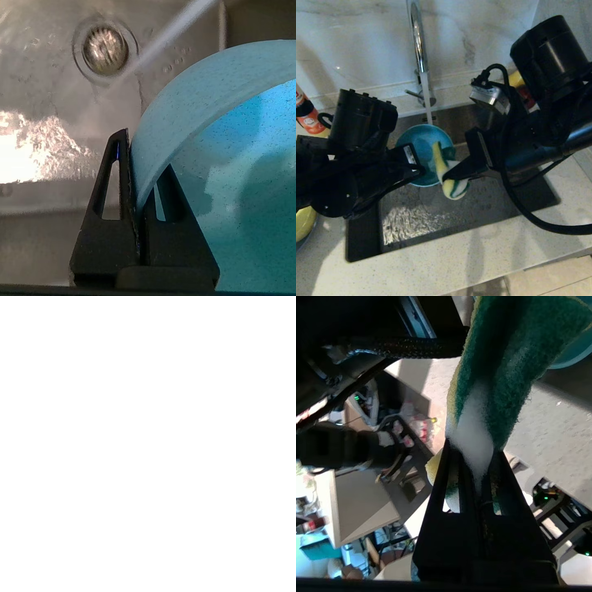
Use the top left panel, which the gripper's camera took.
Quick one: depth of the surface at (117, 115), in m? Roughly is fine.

Looks like 0.43 m.

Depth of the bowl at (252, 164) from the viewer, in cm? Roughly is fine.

Looks like 16 cm.

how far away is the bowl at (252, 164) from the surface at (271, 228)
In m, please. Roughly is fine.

Just about 0.04 m.

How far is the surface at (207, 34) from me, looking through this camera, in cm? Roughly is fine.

Around 49 cm.

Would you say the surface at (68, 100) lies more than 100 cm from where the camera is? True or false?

false

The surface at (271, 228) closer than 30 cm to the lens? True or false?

true

